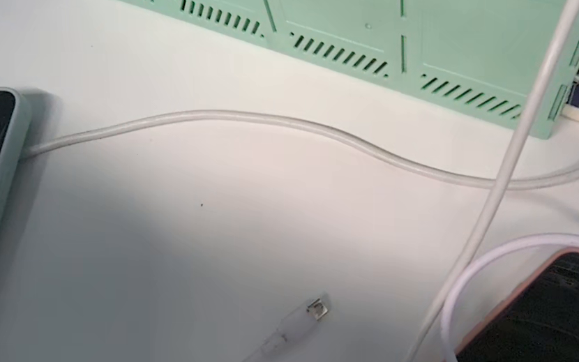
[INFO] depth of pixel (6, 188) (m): 0.286
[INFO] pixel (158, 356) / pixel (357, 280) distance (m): 0.098
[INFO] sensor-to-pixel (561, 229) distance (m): 0.210
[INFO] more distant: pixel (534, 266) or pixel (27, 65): pixel (27, 65)
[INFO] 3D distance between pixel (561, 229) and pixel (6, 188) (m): 0.291
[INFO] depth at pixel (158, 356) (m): 0.229
